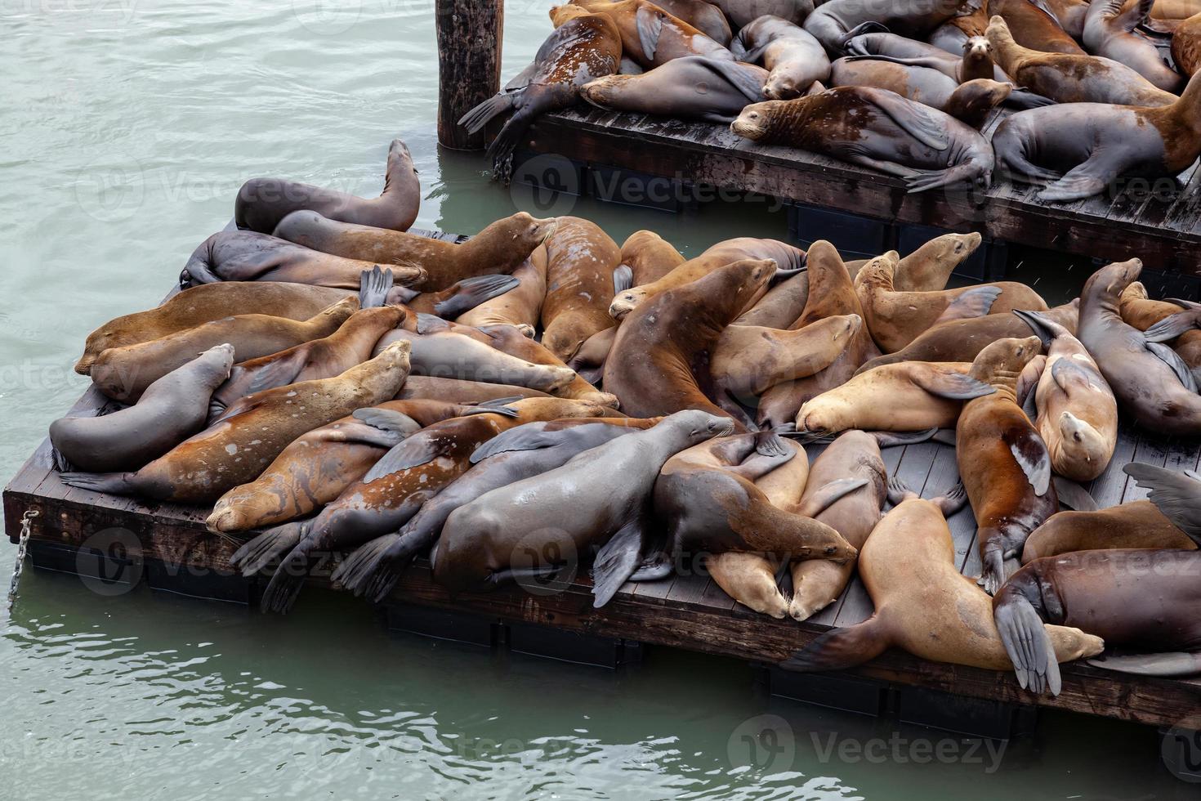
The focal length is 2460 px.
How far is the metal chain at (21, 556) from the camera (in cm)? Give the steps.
Edge pixels: (31, 509), (7, 599)
True size ≈ 36.9 cm
Apparent size = √((31 − 7)² + (599 − 509)²) = 93 px
Distance from the camera = focal length × true size ÷ apparent size = 2460 × 36.9 ÷ 93 = 976.1 cm
